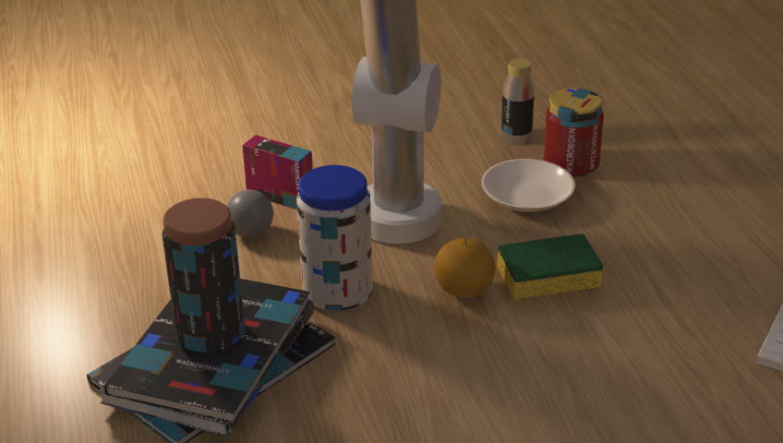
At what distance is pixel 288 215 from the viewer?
1.617 m

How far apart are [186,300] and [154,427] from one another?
13.3 centimetres

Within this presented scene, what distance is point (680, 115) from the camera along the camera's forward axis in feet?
5.956

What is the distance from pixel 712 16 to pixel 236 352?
1.128m

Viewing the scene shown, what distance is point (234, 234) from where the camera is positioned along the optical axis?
4.195 feet

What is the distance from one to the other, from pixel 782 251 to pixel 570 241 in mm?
262

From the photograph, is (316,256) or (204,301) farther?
(316,256)

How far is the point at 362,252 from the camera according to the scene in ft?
4.641

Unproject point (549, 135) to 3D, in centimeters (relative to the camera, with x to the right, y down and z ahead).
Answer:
(20.7, -11.3, 166.5)

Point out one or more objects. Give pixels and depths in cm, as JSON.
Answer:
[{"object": "box", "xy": [275, 169], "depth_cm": 160.9}, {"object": "bowl", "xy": [527, 185], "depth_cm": 166.1}]

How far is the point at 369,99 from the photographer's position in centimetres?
146.8

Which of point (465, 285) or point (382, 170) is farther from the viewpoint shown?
point (382, 170)

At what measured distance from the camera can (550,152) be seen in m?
1.676

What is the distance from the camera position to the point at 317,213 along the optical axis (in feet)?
4.511

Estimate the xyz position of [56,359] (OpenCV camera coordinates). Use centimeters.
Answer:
(-36.4, 15.0, 138.7)

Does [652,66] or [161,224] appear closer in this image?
[161,224]

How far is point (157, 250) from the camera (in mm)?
1556

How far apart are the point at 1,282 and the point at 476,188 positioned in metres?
0.604
